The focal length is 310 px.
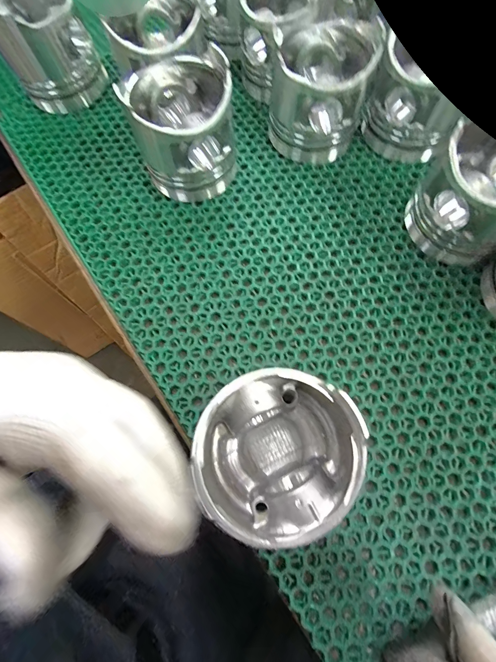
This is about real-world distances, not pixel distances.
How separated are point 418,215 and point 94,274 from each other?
313 mm

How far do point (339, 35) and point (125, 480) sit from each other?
389 mm

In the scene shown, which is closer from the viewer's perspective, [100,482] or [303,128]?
[100,482]

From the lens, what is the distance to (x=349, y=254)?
28.8cm

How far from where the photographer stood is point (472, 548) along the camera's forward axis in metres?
0.21

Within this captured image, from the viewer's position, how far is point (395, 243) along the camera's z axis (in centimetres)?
29.0

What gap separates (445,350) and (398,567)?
0.537 feet

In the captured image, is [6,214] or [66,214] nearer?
[66,214]

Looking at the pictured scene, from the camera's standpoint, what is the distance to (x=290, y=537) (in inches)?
6.14

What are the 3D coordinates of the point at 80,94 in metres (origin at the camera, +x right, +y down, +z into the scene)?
(-0.185, -0.262, 0.344)

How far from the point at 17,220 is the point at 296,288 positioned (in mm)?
504

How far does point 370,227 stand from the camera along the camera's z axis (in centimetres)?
29.6

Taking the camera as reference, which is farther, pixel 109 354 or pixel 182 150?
pixel 109 354

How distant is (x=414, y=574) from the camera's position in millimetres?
210

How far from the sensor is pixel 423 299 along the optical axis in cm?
27.1

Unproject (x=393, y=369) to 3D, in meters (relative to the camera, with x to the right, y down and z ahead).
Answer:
(0.121, 0.032, 0.257)

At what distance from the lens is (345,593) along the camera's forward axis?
0.21 meters

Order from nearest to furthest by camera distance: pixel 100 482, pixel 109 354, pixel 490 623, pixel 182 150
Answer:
pixel 100 482
pixel 490 623
pixel 182 150
pixel 109 354

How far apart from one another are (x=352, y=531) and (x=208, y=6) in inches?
20.92

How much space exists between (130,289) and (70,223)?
0.10m

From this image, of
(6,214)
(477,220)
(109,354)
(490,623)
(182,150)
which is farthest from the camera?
(109,354)

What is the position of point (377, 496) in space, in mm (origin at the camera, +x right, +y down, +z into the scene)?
(94, 120, 226)

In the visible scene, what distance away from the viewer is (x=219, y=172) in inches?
11.61
